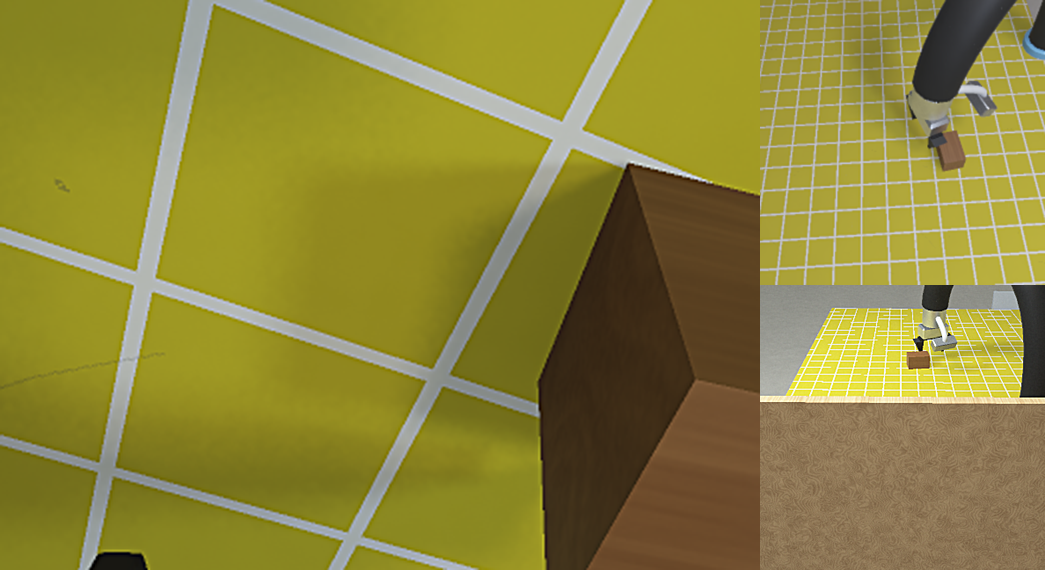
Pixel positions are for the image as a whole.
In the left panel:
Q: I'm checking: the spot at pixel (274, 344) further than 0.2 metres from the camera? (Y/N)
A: N.
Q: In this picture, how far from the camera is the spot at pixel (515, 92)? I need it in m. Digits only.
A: 0.079
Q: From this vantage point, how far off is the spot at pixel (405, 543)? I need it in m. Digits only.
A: 0.138
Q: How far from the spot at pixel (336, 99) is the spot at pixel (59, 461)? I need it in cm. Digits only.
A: 9.0
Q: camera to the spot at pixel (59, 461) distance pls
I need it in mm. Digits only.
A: 137
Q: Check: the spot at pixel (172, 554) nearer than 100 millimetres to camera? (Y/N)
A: N.
